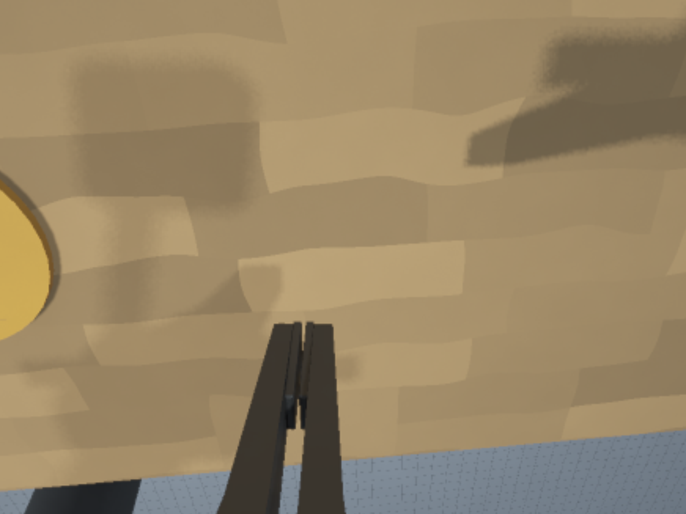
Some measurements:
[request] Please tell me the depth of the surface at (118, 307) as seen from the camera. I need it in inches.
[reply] 8.6 inches.
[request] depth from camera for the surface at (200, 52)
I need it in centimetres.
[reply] 16.5 centimetres.
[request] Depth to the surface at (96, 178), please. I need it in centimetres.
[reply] 18.6 centimetres.
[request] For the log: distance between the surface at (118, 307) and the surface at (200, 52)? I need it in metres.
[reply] 0.110 metres.
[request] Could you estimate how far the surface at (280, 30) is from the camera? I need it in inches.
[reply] 6.4 inches.
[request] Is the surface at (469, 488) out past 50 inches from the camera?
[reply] Yes.
